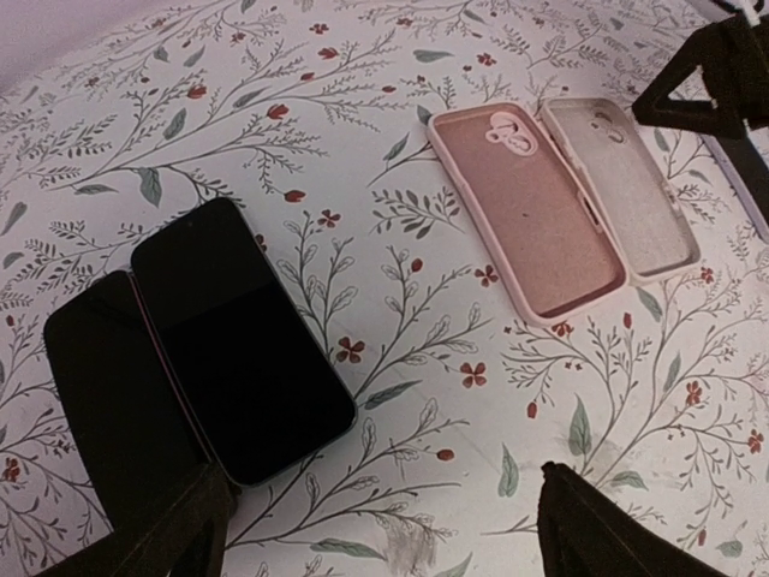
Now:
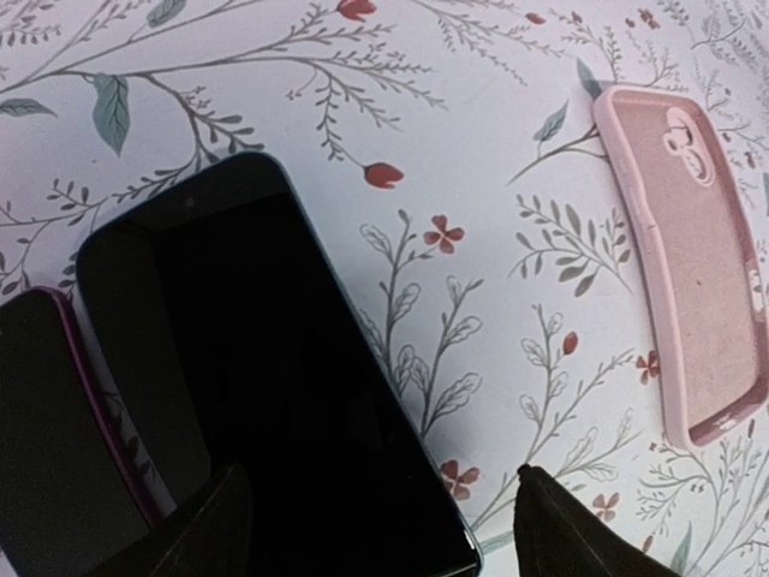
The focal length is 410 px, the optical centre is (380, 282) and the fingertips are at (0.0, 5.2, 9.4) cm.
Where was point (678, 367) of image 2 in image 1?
[507, 270]
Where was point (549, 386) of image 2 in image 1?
[405, 290]
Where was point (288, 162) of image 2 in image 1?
[245, 198]
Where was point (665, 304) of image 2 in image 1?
[485, 232]
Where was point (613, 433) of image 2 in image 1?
[464, 319]
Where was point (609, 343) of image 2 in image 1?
[448, 262]
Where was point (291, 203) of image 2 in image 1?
[239, 217]
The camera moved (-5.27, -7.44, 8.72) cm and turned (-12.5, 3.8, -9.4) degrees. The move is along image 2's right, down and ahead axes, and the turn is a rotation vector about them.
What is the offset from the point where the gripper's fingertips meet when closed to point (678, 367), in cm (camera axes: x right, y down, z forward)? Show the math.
In image 1: (507, 270)
Lens distortion: too large to triangulate
Depth ≈ 12.1 cm
Right of the camera ≈ 10.9 cm
Down from the camera ≈ 3.1 cm
From the fingertips = (right, down, depth) - fingertips = (10.9, 3.1, 12.1) - (0.0, 5.2, 9.4) = (10.9, -2.1, 2.7) cm
Between the fingers? no
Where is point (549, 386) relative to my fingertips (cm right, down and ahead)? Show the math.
In image 1: (405, 290)
Lens distortion: noticeable, but triangulation still works here
Without the rotation = (405, 290) rotated by (12.5, -3.8, 9.4) degrees = (384, 202)
Parallax in y = 202 - 386 = -184 px
Pixels from centre = 202 - 282 = -80 px
Depth = (focal length × move down - pixels from centre × move ahead) / parallax = (410 × (-7.44) - (-80) × 8.72) / (-184) = (-3050.4 - (-697.6)) / (-184) = -2352.8 / (-184) = 12.8 cm
Right of the camera ≈ 5.7 cm
Down from the camera ≈ 3.5 cm
From the fingertips = (right, down, depth) - fingertips = (5.7, 3.5, 12.8) - (0.0, 5.2, 9.4) = (5.7, -1.7, 3.4) cm
Between the fingers? no
